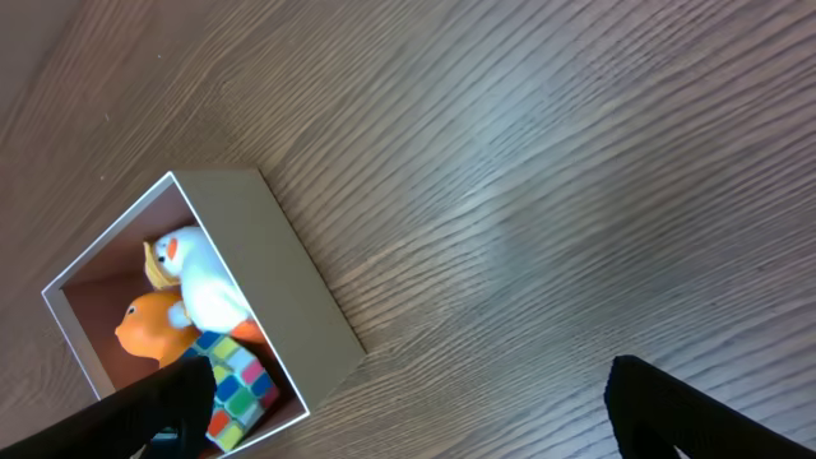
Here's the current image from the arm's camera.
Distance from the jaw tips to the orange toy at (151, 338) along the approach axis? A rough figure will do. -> 21 centimeters
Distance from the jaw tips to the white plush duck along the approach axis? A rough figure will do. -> 21 centimeters
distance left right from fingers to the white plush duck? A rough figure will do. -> 17 centimeters left
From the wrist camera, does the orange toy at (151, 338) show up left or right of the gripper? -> Left
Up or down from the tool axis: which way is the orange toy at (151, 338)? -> Down
